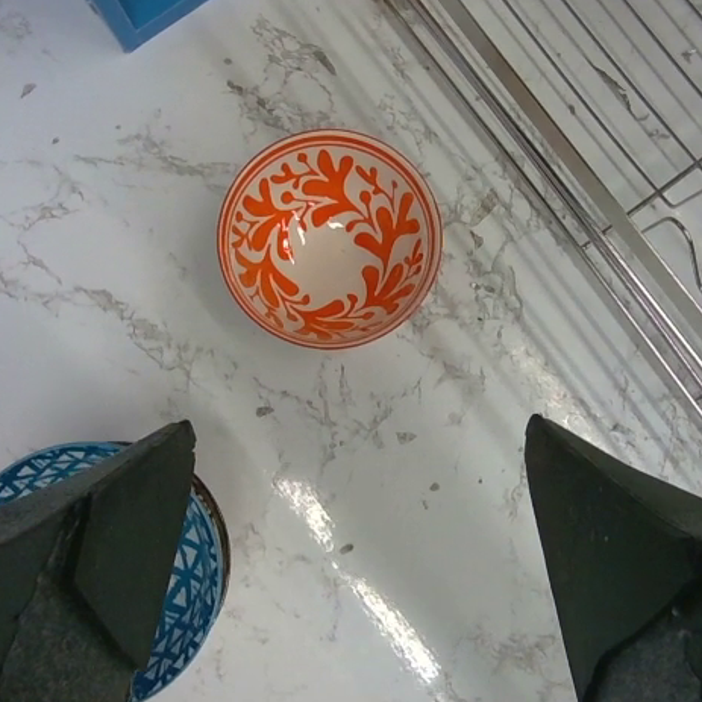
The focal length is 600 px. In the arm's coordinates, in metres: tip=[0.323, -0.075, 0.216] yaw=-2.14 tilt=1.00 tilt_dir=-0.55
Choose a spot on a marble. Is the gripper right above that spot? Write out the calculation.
Marble: pixel (55, 167)
Going straight down, the gripper lands at: (369, 430)
Gap right in the picture: about -0.193 m
Gap up in the picture: about 0.161 m
Picture right, in the arm's axes = (cos(yaw), sin(yaw)) = (cos(-2.14), sin(-2.14)) = (-0.539, -0.842)
Picture up, in the arm's axes = (-sin(yaw), cos(yaw)) = (0.842, -0.539)
Move = gap right * picture right + gap up * picture up = -0.193 * (-0.539, -0.842) + 0.161 * (0.842, -0.539) = (0.240, 0.076) m
New position = tip + move = (0.323, -0.075) + (0.240, 0.076) = (0.563, 0.001) m
Length of the move = sqrt(0.240^2 + 0.076^2) = 0.252 m
Lined up (within 0.02 m)? 0.252 >= 0.02, so no
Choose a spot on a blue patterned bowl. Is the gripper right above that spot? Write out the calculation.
Blue patterned bowl: pixel (202, 561)
Going straight down, the gripper lands at: (369, 430)
Gap right in the picture: about -0.073 m
Gap up in the picture: about -0.058 m
Picture right, in the arm's axes = (cos(yaw), sin(yaw)) = (cos(-2.14), sin(-2.14)) = (-0.539, -0.842)
Picture up, in the arm's axes = (-sin(yaw), cos(yaw)) = (0.842, -0.539)
Move = gap right * picture right + gap up * picture up = -0.073 * (-0.539, -0.842) + (-0.058) * (0.842, -0.539) = (-0.009, 0.093) m
New position = tip + move = (0.323, -0.075) + (-0.009, 0.093) = (0.314, 0.018) m
Length of the move = sqrt((-0.009)^2 + 0.093^2) = 0.093 m
Lined up (within 0.02 m)? 0.093 >= 0.02, so no
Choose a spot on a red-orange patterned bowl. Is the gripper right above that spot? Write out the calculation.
Red-orange patterned bowl: pixel (331, 238)
Going straight down, the gripper lands at: (369, 430)
Gap right in the picture: about -0.022 m
Gap up in the picture: about 0.112 m
Picture right, in the arm's axes = (cos(yaw), sin(yaw)) = (cos(-2.14), sin(-2.14)) = (-0.539, -0.842)
Picture up, in the arm's axes = (-sin(yaw), cos(yaw)) = (0.842, -0.539)
Move = gap right * picture right + gap up * picture up = -0.022 * (-0.539, -0.842) + 0.112 * (0.842, -0.539) = (0.106, -0.042) m
New position = tip + move = (0.323, -0.075) + (0.106, -0.042) = (0.429, -0.117) m
Length of the move = sqrt(0.106^2 + (-0.042)^2) = 0.114 m
Lined up (within 0.02 m)? 0.114 >= 0.02, so no
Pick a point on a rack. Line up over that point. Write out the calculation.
Rack: pixel (670, 120)
Going straight down, the gripper lands at: (369, 430)
Gap right in the picture: about 0.191 m
Gap up in the picture: about 0.195 m
Picture right, in the arm's axes = (cos(yaw), sin(yaw)) = (cos(-2.14), sin(-2.14)) = (-0.539, -0.842)
Picture up, in the arm's axes = (-sin(yaw), cos(yaw)) = (0.842, -0.539)
Move = gap right * picture right + gap up * picture up = 0.191 * (-0.539, -0.842) + 0.195 * (0.842, -0.539) = (0.061, -0.266) m
New position = tip + move = (0.323, -0.075) + (0.061, -0.266) = (0.384, -0.341) m
Length of the move = sqrt(0.061^2 + (-0.266)^2) = 0.273 m
Lined up to begin with (within 0.02 m)? 0.273 >= 0.02, so no
